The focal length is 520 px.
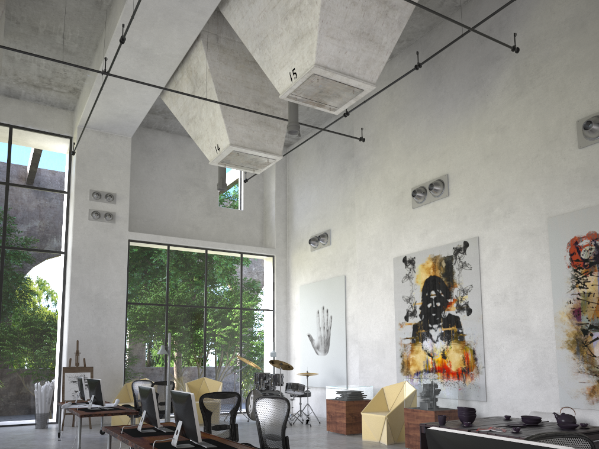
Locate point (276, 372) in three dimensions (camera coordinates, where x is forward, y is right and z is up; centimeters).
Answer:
(1562, -71, -455)

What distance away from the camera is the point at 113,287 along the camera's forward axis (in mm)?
13745

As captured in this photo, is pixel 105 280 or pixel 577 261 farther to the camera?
pixel 105 280

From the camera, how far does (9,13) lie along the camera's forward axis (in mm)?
11166

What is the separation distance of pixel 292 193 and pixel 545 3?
923cm

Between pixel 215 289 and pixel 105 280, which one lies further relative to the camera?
pixel 215 289

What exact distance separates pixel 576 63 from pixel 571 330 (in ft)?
13.9

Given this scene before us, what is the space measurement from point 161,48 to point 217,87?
4.69 ft

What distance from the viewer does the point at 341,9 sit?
7.99 metres

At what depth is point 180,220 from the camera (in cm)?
1601

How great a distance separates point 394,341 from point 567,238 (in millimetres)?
4379

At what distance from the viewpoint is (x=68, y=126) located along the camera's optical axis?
1498 centimetres

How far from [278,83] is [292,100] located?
1.17 ft

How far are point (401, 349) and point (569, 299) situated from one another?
3901 mm

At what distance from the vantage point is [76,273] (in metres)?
13.4

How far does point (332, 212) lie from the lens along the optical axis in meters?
14.9

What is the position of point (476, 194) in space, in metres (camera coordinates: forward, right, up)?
(9.95, 3.32, 0.55)

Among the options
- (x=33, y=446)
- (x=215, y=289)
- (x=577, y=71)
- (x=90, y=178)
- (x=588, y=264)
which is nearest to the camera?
(x=588, y=264)

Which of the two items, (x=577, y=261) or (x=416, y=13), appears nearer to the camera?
(x=577, y=261)

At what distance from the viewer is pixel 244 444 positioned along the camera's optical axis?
16.7ft

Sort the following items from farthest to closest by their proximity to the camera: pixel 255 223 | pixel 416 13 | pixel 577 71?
1. pixel 255 223
2. pixel 416 13
3. pixel 577 71

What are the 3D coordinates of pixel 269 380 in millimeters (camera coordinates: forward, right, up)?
(12950, -784, -3979)

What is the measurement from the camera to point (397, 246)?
11.6m
